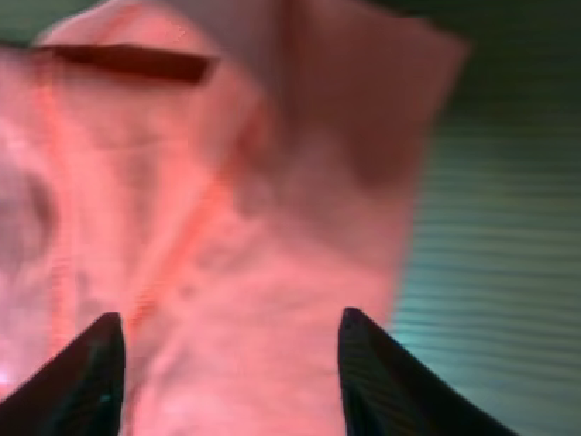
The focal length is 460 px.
Prompt: The gripper must shift which way to line up with the T-shirt @ (155, 172), left or right? Format: JSON
Response: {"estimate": "left"}

Prompt: The T-shirt @ (155, 172): how far in front of the fingers, along the direction the hand points? Give it in inches. Format: JSON
Response: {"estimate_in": 3.4}

Prompt: State the up/down offset of the T-shirt @ (155, 172) from the gripper's pointing line in the gripper's frame. Give it in inches. Format: JSON Use signs: + is up.
Response: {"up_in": 0.1}

